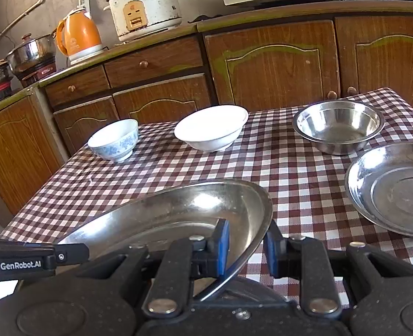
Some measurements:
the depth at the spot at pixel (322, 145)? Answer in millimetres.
Looks like 434 millimetres.
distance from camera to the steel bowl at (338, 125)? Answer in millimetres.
About 488 millimetres.
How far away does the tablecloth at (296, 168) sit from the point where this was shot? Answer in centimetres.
The camera is 43.9 centimetres from the tablecloth at (296, 168).
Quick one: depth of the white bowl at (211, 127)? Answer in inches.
23.8 inches.
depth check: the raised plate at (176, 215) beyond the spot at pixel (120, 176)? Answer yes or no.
no
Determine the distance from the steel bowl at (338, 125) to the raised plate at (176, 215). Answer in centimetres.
approx 40.8 centimetres
